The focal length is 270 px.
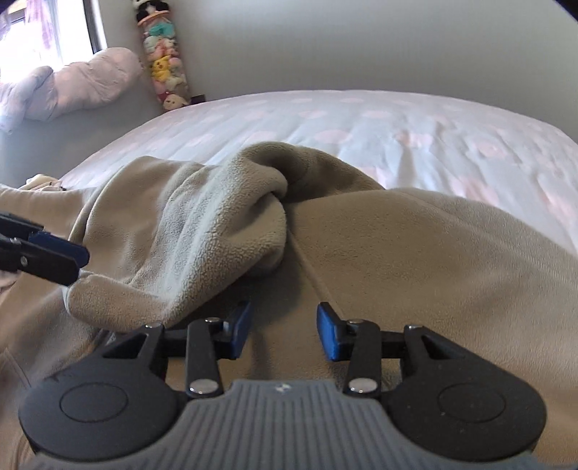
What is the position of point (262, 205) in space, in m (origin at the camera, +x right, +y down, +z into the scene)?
(-0.012, -0.022, 0.150)

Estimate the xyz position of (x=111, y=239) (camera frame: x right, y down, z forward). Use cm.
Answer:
(-17.4, -0.5, 23.2)

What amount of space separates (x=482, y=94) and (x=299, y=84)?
1.130 meters

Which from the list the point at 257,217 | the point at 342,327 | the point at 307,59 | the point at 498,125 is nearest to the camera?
the point at 342,327

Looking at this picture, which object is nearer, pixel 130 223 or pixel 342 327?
pixel 342 327

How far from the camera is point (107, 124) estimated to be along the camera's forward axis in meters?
1.371

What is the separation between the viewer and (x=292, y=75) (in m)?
1.455

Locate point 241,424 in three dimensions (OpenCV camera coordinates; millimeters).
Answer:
(-9, 36, 46)

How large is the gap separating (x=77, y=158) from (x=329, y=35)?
5.518 ft

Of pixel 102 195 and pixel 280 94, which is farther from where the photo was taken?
pixel 280 94

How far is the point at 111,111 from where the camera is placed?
1363 millimetres

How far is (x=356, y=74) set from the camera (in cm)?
131.4

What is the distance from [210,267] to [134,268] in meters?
0.099

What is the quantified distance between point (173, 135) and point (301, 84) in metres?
1.207

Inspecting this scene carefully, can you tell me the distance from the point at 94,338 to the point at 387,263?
22.4 centimetres

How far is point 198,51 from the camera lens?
1501 mm

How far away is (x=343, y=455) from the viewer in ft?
0.123

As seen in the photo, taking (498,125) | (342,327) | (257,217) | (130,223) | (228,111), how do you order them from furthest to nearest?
(228,111) → (498,125) → (130,223) → (257,217) → (342,327)

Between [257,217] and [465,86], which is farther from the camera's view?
[465,86]

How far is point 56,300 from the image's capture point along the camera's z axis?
20.2 cm

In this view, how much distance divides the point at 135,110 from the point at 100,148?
381 millimetres

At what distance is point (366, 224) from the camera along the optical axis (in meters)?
0.165

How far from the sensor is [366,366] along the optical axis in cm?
6.6
